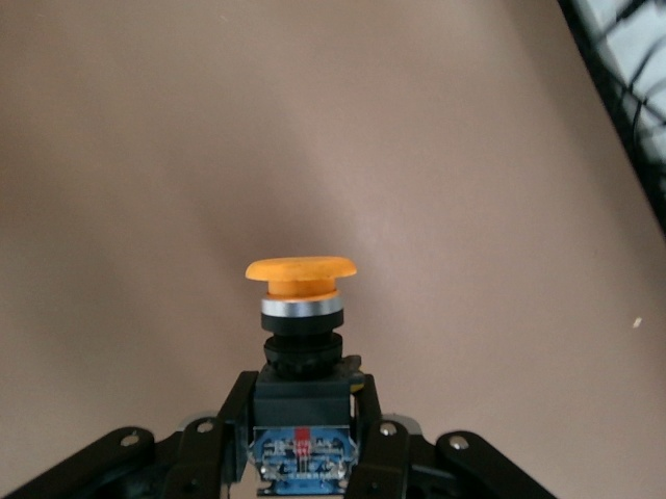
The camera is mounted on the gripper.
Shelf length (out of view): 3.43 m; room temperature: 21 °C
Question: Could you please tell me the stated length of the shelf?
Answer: 3.43 m

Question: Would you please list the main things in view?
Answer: Push button, black gripper, blue circuit board, plain surface, dark cables

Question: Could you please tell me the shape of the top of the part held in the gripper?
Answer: Round, like a mushroom cap

Question: Camera distance of the small orange-capped black push button at (300, 312)?
Answer: 13.3 cm

Question: Is it more than 56 cm from the camera to the point at (338, 158)?
Answer: no

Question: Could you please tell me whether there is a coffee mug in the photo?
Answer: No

